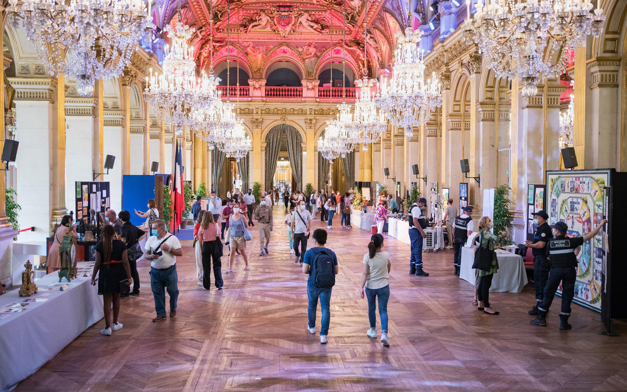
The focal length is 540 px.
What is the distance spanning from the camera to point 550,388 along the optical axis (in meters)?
4.39

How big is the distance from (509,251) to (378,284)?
172 inches

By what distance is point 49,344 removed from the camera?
201 inches

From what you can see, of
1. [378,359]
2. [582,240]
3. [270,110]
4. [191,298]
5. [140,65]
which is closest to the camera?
[378,359]

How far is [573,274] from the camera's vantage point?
6207 mm

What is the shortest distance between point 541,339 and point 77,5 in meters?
6.13

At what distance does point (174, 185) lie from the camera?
52.9 ft

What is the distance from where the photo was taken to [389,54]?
23.9m

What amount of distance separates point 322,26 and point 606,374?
2371 centimetres

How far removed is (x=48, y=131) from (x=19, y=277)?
9.71 ft

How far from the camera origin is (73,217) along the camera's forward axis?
36.4 ft

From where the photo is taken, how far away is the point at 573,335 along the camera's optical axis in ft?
19.4

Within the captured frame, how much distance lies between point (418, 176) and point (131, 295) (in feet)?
39.3

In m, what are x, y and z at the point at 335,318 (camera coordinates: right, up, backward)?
(0.28, -1.53, -6.70)

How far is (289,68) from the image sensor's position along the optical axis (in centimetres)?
2875

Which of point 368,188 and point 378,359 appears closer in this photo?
point 378,359

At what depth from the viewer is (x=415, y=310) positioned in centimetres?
711

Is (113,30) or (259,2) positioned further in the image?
(259,2)

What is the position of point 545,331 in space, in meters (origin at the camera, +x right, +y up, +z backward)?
(2.62, -1.53, -6.08)

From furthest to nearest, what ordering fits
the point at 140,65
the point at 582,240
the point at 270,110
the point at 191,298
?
the point at 270,110
the point at 140,65
the point at 191,298
the point at 582,240

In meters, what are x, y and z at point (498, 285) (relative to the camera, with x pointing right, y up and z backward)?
(2.88, -1.40, -8.37)

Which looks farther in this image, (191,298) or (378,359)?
(191,298)

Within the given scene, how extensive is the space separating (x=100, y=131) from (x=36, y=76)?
3302 millimetres
